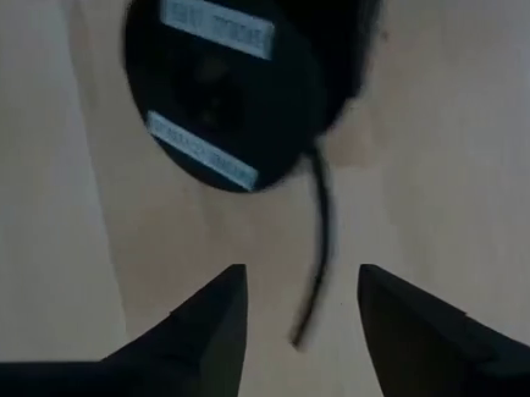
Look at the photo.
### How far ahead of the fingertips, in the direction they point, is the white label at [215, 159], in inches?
1.0 in

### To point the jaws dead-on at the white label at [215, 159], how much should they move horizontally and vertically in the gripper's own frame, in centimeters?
Left: 2.6 cm; up: 2.8 cm

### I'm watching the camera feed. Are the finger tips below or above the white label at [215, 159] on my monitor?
Below

